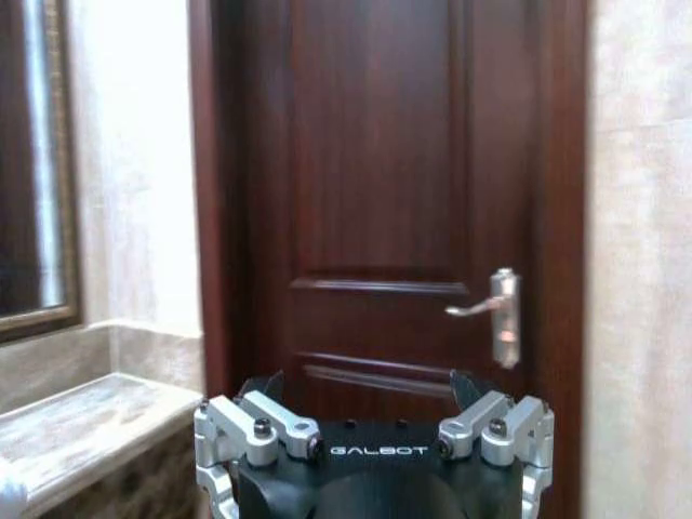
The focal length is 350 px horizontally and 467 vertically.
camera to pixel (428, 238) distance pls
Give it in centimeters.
74.5cm.
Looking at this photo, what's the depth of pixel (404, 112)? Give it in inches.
29.6in.
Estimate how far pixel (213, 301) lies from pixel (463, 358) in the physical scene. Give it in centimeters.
58.7cm.
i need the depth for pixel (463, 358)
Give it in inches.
28.6in.
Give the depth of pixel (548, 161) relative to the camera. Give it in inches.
21.7in.
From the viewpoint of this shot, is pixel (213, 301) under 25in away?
Nope.
